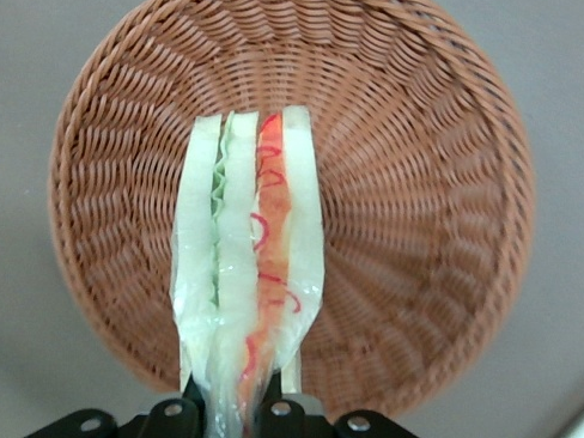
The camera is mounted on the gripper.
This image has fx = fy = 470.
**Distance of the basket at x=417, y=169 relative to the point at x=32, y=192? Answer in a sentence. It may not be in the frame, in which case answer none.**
From the point at x=32, y=192 to the basket at x=417, y=169 it is 285 millimetres.

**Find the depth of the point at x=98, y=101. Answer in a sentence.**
The distance from the camera to the point at x=98, y=101 comes out to 283 millimetres.

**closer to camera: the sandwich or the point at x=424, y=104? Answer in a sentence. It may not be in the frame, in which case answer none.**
In this photo, of the sandwich and the point at x=424, y=104, the one closer to the camera is the sandwich.

